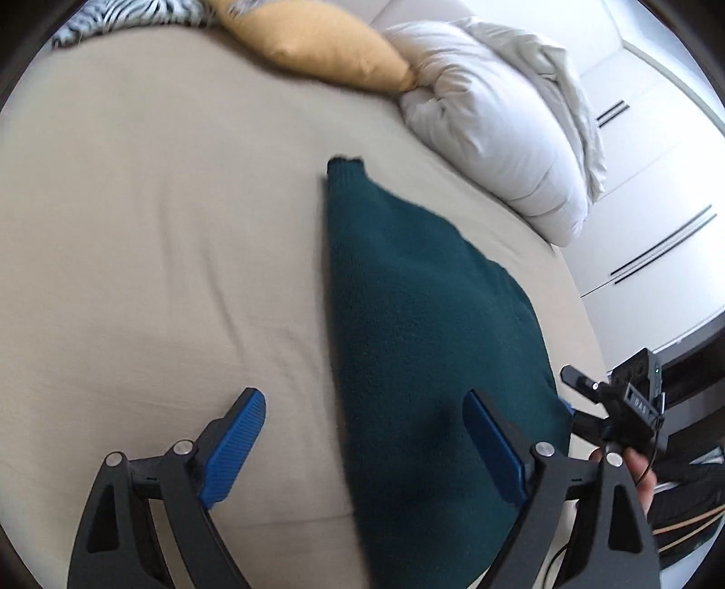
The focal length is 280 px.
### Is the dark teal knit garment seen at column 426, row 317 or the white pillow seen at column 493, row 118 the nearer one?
The dark teal knit garment is closer.

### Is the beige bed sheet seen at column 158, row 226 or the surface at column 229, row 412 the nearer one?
The surface at column 229, row 412 is closer.

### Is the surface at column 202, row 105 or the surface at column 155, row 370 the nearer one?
The surface at column 155, row 370 is closer.

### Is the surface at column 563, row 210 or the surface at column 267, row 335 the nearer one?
The surface at column 267, row 335 is closer.

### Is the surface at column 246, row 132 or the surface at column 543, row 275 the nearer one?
The surface at column 246, row 132 is closer.

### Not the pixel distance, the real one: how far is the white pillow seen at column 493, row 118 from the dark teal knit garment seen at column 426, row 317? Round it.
It's about 0.39 m.

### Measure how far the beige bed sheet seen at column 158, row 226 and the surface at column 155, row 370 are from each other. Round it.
About 0.07 m.

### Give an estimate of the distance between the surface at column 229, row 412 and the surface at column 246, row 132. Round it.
It's about 0.21 m.

